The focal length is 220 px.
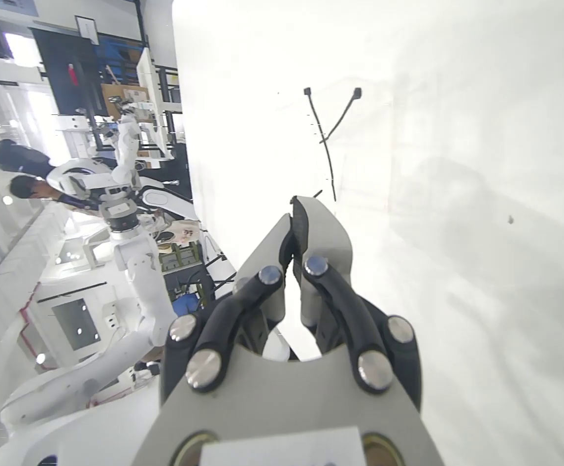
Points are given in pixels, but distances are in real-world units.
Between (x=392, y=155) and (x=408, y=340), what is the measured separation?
0.382 feet

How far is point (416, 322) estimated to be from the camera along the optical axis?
0.152 meters

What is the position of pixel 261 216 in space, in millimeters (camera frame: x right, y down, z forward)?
(-31, -29, 367)

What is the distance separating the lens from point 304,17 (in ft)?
0.559

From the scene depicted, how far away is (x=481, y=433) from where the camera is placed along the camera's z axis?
0.134 meters

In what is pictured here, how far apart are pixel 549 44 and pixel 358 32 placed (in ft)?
0.347

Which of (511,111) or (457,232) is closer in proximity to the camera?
(511,111)

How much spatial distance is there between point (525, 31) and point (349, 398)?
148 mm

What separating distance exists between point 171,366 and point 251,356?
0.075 feet

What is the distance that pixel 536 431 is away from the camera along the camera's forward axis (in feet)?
0.355

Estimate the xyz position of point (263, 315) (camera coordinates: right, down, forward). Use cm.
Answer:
(-0.6, 3.0, 8.6)

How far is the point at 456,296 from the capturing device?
12.3 cm

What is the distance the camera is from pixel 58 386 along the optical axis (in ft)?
2.018

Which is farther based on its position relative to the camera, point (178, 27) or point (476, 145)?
point (178, 27)

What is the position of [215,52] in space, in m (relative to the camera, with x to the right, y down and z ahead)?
(-0.108, -0.301, 0.351)

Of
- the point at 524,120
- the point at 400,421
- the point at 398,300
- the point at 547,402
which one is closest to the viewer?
the point at 400,421

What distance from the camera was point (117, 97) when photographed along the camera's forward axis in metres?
1.591

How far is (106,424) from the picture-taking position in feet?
1.616

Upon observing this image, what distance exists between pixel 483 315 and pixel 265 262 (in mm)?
125

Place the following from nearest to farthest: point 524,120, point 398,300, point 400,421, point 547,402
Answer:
point 400,421, point 524,120, point 547,402, point 398,300

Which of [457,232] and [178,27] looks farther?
[178,27]

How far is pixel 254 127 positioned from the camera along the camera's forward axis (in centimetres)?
30.8

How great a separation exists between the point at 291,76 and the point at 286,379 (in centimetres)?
24.4
